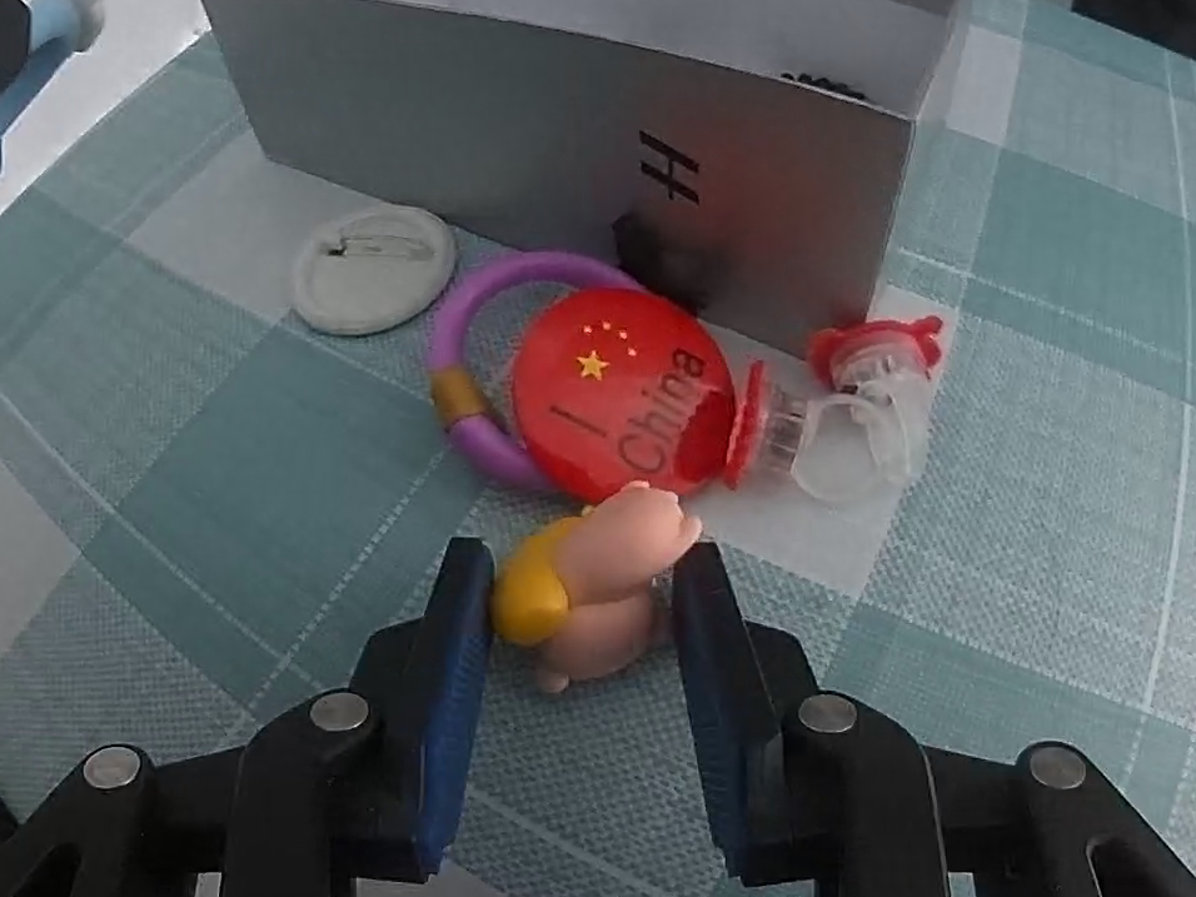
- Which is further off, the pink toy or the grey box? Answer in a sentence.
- The grey box is the farther one.
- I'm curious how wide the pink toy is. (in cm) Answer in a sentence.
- It measures about 3.2 cm.
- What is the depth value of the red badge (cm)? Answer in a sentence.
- Its depth is about 13.6 cm.
